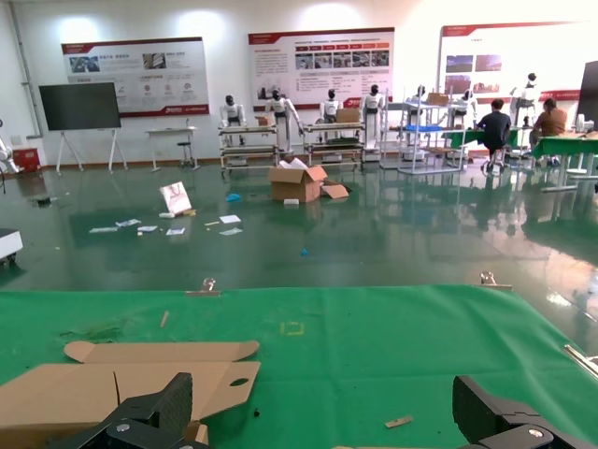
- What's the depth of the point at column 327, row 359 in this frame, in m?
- 0.546 m.
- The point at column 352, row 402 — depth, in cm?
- 46.3 cm.
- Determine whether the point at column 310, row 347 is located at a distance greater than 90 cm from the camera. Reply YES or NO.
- NO.
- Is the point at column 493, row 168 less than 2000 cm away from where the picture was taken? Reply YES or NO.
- YES.
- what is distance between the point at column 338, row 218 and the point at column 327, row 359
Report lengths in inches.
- 144.9 in.
